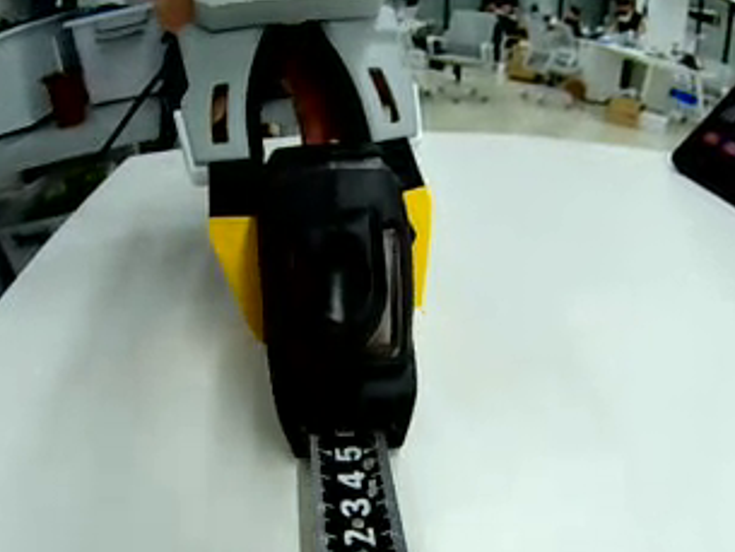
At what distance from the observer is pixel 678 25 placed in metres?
4.17

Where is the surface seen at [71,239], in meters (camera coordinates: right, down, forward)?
(-0.219, -0.031, 0.334)

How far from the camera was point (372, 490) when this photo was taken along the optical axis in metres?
0.14

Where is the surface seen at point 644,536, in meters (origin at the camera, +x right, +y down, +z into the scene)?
(0.097, 0.088, 0.141)

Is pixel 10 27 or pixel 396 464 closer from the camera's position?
pixel 396 464

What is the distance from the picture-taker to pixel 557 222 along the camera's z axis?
0.36 meters

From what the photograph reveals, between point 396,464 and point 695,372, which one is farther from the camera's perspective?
point 695,372

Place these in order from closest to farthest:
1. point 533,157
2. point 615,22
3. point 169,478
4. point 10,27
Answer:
point 169,478
point 533,157
point 10,27
point 615,22

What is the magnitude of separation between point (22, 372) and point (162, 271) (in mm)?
108

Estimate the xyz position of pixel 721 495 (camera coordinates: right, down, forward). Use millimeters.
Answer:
(140, 82, 152)

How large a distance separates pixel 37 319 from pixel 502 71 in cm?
512.0

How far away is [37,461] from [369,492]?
13.4 centimetres

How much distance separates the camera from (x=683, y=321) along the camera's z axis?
256mm

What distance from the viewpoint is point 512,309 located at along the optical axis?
10.30 inches

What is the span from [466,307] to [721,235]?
0.949 feet

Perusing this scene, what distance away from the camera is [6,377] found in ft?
0.66

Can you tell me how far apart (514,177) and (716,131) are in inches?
9.91

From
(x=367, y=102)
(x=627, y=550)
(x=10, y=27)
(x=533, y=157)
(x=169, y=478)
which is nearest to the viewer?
(x=627, y=550)

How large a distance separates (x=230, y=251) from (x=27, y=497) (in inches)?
4.92

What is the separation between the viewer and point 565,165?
48.9cm

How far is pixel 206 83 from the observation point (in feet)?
0.62

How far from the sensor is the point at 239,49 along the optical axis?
189mm

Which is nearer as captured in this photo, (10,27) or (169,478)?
(169,478)
